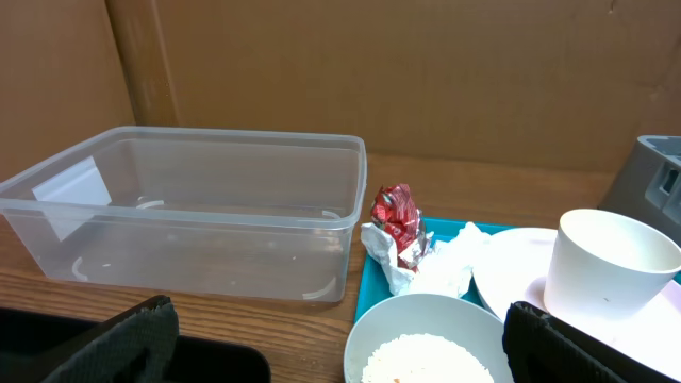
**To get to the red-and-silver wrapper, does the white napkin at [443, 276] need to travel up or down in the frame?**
up

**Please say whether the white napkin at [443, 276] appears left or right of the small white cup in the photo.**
left

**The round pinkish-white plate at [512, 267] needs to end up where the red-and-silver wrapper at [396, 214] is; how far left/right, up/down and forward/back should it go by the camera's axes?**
left by 4.6in / up by 2.1in / forward by 0.4in

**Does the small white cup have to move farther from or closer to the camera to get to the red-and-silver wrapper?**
farther

